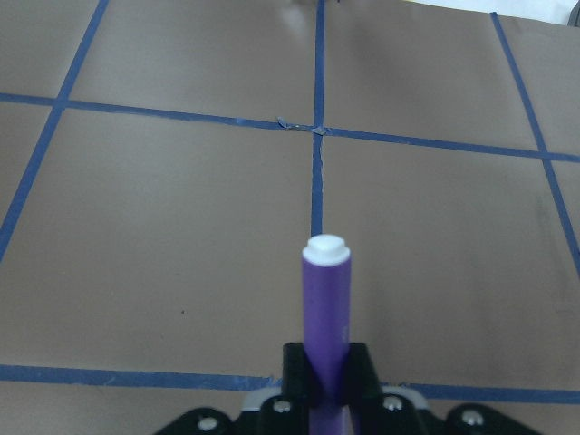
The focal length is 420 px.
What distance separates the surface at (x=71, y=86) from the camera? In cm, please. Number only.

40.4

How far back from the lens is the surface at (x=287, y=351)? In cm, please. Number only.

14.4

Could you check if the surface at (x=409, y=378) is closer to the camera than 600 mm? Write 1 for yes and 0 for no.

1

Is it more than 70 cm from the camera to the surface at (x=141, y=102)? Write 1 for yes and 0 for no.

0

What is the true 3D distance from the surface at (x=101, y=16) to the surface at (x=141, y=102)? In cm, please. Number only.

13.5

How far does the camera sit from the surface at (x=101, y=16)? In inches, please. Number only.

18.0

